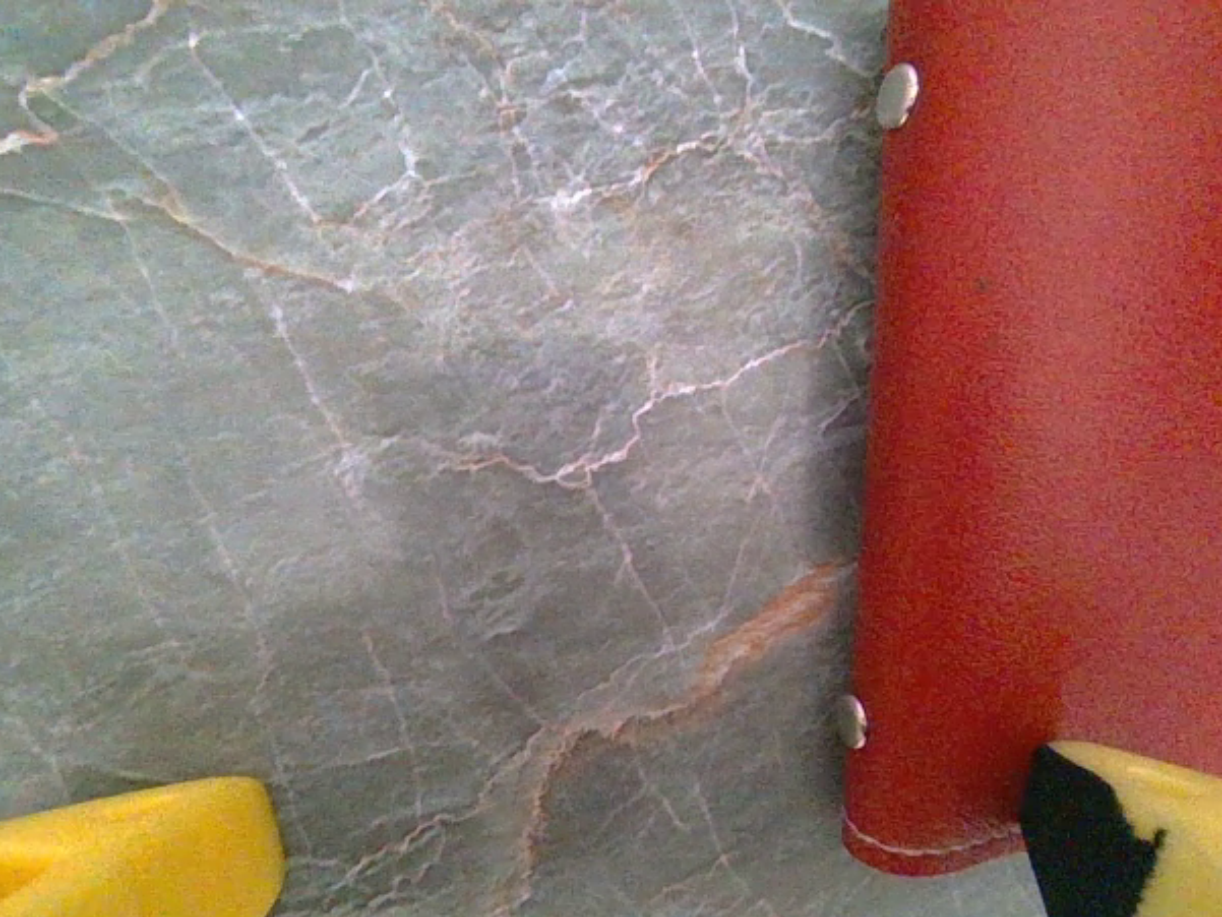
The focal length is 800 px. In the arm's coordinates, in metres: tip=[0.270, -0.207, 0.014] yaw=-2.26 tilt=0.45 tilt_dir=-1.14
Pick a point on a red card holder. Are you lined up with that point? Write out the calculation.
Red card holder: at (1074, 560)
Where the gripper would land: (629, 765)
Offset right in the picture ~ 0.049 m
Offset up in the picture ~ 0.026 m
Picture right, in the arm's axes = (cos(yaw), sin(yaw)) = (cos(-2.26), sin(-2.26)) = (-0.636, -0.772)
Picture up, in the arm's axes = (-sin(yaw), cos(yaw)) = (0.772, -0.636)
Move = offset right * picture right + offset up * picture up = 0.049 * (-0.636, -0.772) + 0.026 * (0.772, -0.636) = (-0.011, -0.054) m
Goal = tip + move = (0.270, -0.207) + (-0.011, -0.054) = (0.259, -0.261) m
Length of the move = sqrt((-0.011)**2 + (-0.054)**2) = 0.055 m
Lined up (within 0.02 m)? 0.055 >= 0.02, so no
